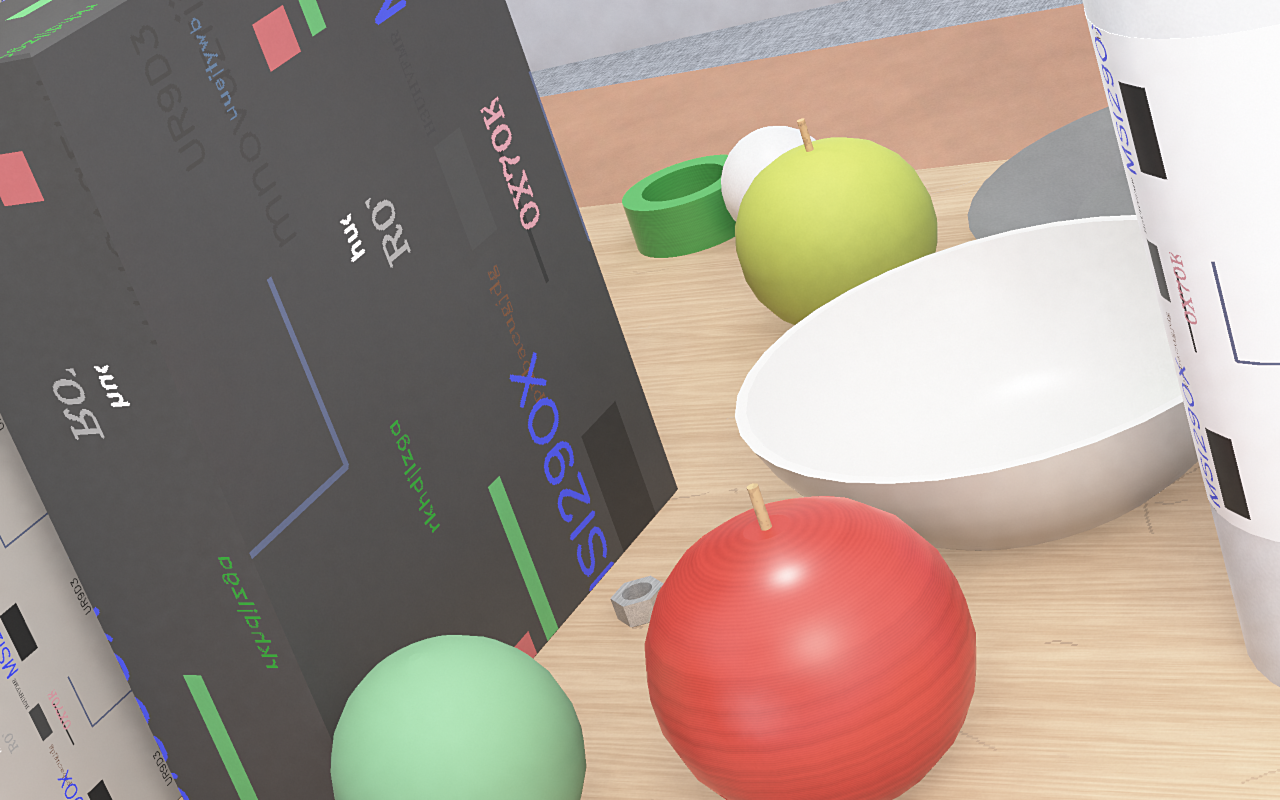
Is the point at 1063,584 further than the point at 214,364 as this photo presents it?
Yes

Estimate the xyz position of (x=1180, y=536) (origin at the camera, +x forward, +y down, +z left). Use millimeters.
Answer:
(577, 33, -131)

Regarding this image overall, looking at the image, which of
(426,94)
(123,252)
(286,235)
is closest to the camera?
(123,252)

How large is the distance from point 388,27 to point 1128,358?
0.218 m

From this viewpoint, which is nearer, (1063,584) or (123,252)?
(123,252)

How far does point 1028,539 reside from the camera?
22.64 inches

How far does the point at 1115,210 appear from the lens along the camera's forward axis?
0.760 m

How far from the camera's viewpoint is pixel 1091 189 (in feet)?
2.563

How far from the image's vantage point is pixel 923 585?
49.4 cm

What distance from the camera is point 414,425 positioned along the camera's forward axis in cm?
58.8

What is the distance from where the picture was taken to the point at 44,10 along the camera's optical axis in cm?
52.9

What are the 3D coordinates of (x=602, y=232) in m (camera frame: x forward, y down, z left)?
(0.910, -0.064, 0.014)

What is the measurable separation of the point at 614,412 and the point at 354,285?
113 millimetres

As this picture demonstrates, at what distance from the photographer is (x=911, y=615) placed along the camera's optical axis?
488 mm

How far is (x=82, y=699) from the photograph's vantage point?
59.1 centimetres

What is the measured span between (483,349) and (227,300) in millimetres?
95

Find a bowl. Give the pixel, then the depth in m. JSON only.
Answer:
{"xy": [983, 390], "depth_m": 0.661}

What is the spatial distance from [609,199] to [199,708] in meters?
0.412
